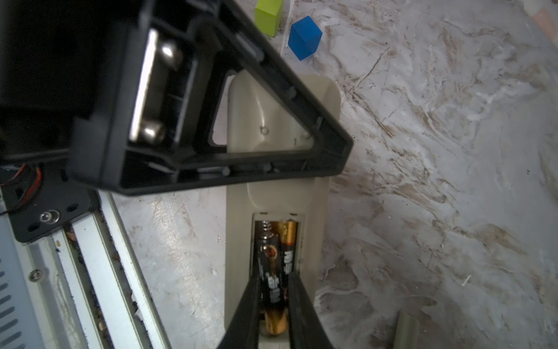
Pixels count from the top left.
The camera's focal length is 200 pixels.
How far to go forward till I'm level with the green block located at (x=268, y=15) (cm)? 25.2
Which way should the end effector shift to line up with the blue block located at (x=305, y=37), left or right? right
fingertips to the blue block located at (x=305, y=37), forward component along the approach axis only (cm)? 23.4
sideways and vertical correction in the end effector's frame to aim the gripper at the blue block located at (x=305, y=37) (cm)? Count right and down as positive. (4.3, -11.9)
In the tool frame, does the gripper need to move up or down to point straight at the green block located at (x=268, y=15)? up
